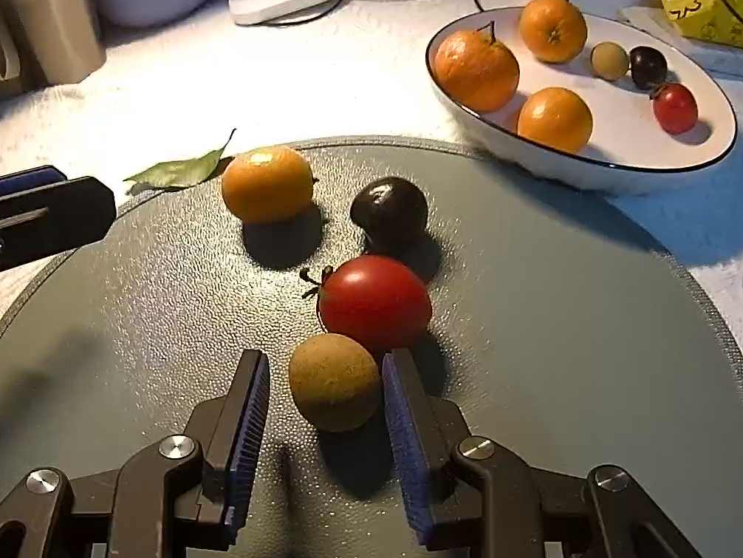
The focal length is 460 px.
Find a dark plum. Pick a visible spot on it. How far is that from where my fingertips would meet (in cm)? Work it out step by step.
Where the fingertips would meet: pixel (329, 367), depth ~ 12.9 cm
Dark plum: pixel (388, 212), depth ~ 15.8 cm
Forward = object depth - fingertip depth = 15.8 - 12.9 = 2.9 cm
Right of the fingertips ~ 2.1 cm
Down from the fingertips ~ -4.7 cm
Distance = sqrt(forward**2 + right**2 + down**2) = sqrt(2.9**2 + 2.1**2 + (-4.7)**2) = 5.9 cm
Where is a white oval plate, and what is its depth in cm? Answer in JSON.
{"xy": [708, 144], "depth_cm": 16.8}
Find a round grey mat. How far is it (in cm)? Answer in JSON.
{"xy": [590, 366], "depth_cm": 12.6}
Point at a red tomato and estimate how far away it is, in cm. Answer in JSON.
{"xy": [374, 304], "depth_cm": 12.8}
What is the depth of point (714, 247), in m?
0.146
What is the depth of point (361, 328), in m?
0.128
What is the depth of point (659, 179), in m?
0.143
